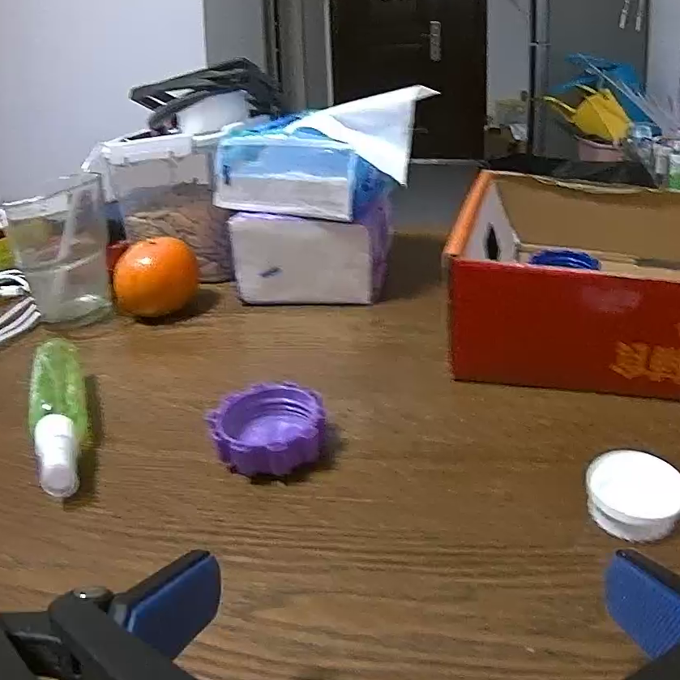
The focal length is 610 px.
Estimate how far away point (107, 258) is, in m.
0.456
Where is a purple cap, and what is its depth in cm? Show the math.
Position in the image: (268, 427)
Endpoints: (215, 451), (325, 410)
Size in the image = sqrt((325 - 215)^2 + (451 - 410)^2) = 117 px
Physical size ≈ 5.3 cm
Depth = focal length * physical size / size in the image = 610 * 5.3 / 117 = 27.6 cm
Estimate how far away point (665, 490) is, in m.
0.229
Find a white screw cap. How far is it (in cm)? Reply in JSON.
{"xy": [637, 496], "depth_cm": 22.8}
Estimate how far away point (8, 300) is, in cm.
46.8
